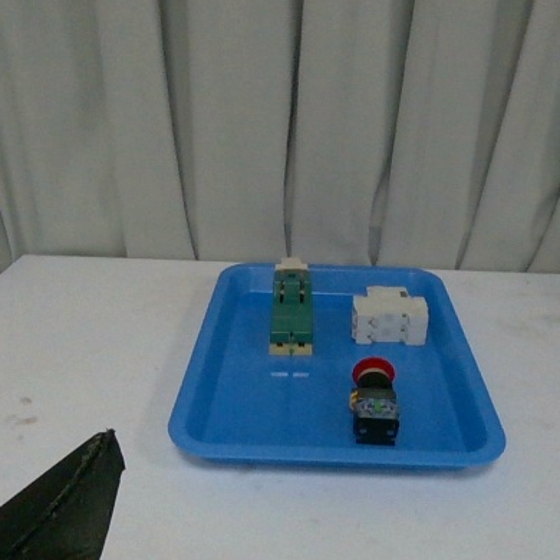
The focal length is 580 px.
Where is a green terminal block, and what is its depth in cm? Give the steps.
Position in the image: (290, 308)
Edge pixels: (272, 307), (312, 307)
Size in the image = 312 - 272 = 40 px
Physical size ≈ 4.2 cm
Depth = focal length × physical size / size in the image = 580 × 4.2 / 40 = 60.9 cm
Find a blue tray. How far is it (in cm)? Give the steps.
Position in the image: (250, 405)
Edge pixels: (190, 361), (479, 371)
Size in the image = √((479 - 190)² + (371 - 361)²) = 289 px
Physical size ≈ 25.8 cm
Depth = focal length × physical size / size in the image = 580 × 25.8 / 289 = 51.8 cm
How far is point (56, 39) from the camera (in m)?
0.607
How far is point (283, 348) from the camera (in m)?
0.572
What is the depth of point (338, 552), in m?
0.383
